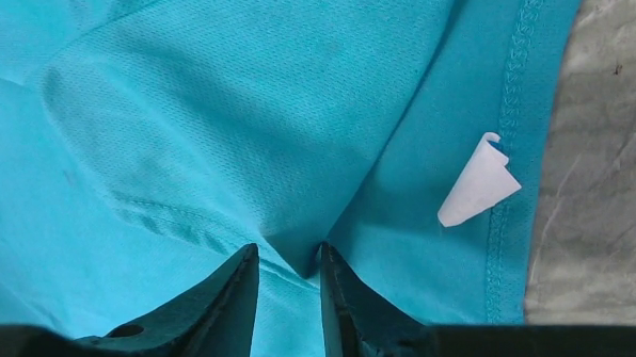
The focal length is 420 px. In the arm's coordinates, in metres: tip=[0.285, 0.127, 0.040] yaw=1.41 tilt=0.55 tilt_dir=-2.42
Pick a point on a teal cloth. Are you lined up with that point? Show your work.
Teal cloth: pixel (164, 108)
Going straight down, the gripper lands at: (294, 246)
Error right in the image ≈ -0.048 m
Error up in the image ≈ 0.046 m
Image right, in the arm's axes = (cos(yaw), sin(yaw)) = (cos(1.41), sin(1.41)) = (0.160, 0.987)
Image up, in the arm's axes = (-sin(yaw), cos(yaw)) = (-0.987, 0.160)
Move = error right × image right + error up × image up = -0.048 × (0.160, 0.987) + 0.046 × (-0.987, 0.160) = (-0.053, -0.040) m
New position = tip + move = (0.285, 0.127) + (-0.053, -0.040) = (0.232, 0.087) m
Length of the move = √((-0.053)² + (-0.040)²) = 0.066 m
Lined up (within 0.02 m)? 0.066 ≥ 0.02, so no
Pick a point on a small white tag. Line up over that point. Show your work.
Small white tag: pixel (485, 182)
Going straight down, the gripper lands at: (294, 246)
Error right in the image ≈ 0.057 m
Error up in the image ≈ 0.029 m
Image right, in the arm's axes = (cos(yaw), sin(yaw)) = (cos(1.41), sin(1.41)) = (0.160, 0.987)
Image up, in the arm's axes = (-sin(yaw), cos(yaw)) = (-0.987, 0.160)
Move = error right × image right + error up × image up = 0.057 × (0.160, 0.987) + 0.029 × (-0.987, 0.160) = (-0.020, 0.061) m
New position = tip + move = (0.285, 0.127) + (-0.020, 0.061) = (0.265, 0.188) m
Length of the move = √((-0.020)² + 0.061²) = 0.064 m
Already lined up (within 0.02 m)? 0.064 ≥ 0.02, so no
